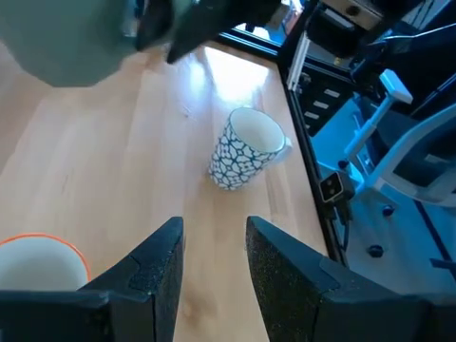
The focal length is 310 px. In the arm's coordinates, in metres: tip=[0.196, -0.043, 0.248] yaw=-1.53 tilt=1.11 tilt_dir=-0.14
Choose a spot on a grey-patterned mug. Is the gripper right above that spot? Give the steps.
Grey-patterned mug: at (240, 145)
Where the gripper would land: below the picture
Offset right in the picture ≈ 0.120 m
Offset up in the picture ≈ 0.237 m
Picture right, in the arm's axes = (cos(yaw), sin(yaw)) = (cos(-1.53), sin(-1.53)) = (0.041, -0.999)
Picture up, in the arm's axes = (-sin(yaw), cos(yaw)) = (0.999, 0.041)
Move = offset right × picture right + offset up × picture up = 0.120 × (0.041, -0.999) + 0.237 × (0.999, 0.041) = (0.242, -0.110) m
Target = tip + move = (0.196, -0.043) + (0.242, -0.110) = (0.438, -0.153) m
Length of the move = √(0.242² + (-0.110)²) = 0.266 m
Lined up (within 0.02 m)? 0.266 ≥ 0.02, so no
